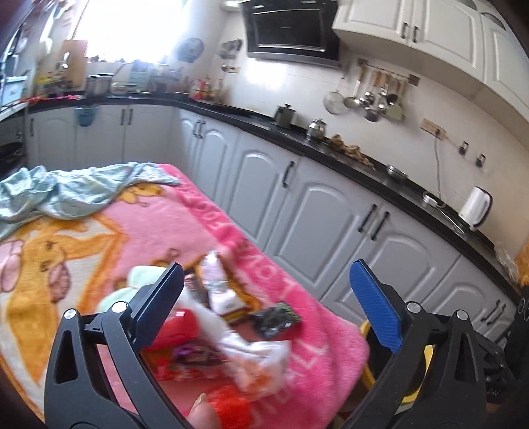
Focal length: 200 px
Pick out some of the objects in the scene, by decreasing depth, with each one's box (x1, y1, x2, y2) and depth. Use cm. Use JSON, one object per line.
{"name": "silver metal kettle", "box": [274, 104, 296, 128], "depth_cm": 132.1}
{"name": "silver metal kettle", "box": [306, 118, 326, 141], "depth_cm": 109.2}
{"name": "metal bowl", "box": [387, 165, 408, 182], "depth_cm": 93.5}
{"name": "black plastic package", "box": [250, 302, 301, 339], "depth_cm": 27.1}
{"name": "white snack package", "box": [200, 251, 246, 316], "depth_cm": 26.1}
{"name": "red plastic package", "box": [145, 309, 199, 351], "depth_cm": 16.7}
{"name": "red plastic package", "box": [147, 357, 226, 382], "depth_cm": 15.1}

